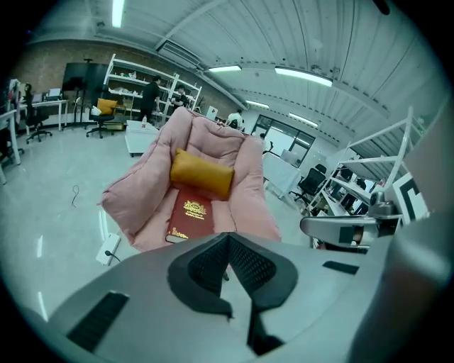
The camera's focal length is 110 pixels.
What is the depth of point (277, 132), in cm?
481.6
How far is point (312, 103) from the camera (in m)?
2.414
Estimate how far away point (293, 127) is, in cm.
436.6
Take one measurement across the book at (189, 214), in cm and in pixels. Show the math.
Real size ≈ 17.5 cm
Edges: (173, 209), (213, 221)
Size in pixels = √((213 - 173)² + (221 - 209)²) = 42 px
